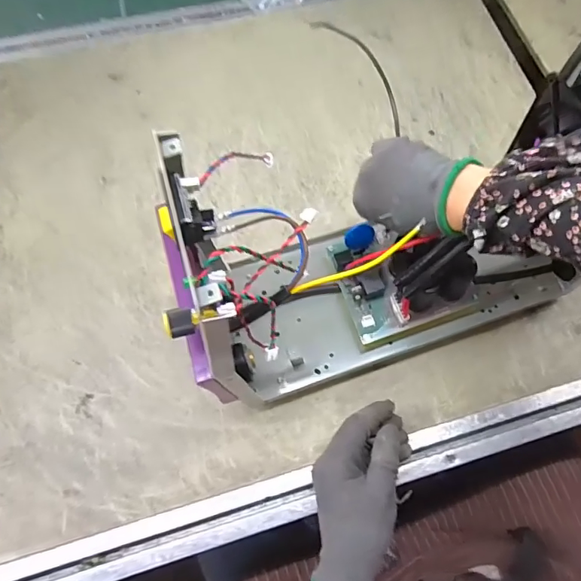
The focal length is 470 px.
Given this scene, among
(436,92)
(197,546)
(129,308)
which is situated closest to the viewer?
(197,546)

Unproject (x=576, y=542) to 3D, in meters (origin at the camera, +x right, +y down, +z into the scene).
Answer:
(0.307, 0.270, 0.473)

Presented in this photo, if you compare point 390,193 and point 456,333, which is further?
point 456,333

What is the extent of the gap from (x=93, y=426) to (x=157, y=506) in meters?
0.098

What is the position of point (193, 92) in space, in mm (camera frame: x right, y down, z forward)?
(-125, -262, 628)

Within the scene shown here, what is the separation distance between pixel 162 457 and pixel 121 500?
0.153 feet

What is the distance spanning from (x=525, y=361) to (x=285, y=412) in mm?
248

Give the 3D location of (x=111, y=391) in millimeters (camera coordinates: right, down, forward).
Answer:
(-169, 98, 487)

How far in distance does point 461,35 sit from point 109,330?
23.41 inches

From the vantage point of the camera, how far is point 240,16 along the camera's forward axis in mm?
674

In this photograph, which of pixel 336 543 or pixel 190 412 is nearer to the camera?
pixel 336 543

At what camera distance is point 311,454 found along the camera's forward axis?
1.465 ft

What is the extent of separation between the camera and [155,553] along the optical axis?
431 mm

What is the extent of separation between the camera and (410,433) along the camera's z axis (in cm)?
43.9

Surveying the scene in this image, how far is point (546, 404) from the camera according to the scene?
0.443 meters

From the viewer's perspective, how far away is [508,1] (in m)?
0.651

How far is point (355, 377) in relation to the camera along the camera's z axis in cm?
46.5

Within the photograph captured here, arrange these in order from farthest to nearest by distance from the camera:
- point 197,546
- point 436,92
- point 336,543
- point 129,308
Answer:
point 436,92, point 129,308, point 197,546, point 336,543

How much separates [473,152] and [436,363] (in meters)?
0.280

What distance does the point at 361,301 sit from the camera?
45.9cm

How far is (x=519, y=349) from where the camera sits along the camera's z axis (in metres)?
0.457

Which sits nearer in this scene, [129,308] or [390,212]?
[390,212]

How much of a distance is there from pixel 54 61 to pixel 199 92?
0.196 meters
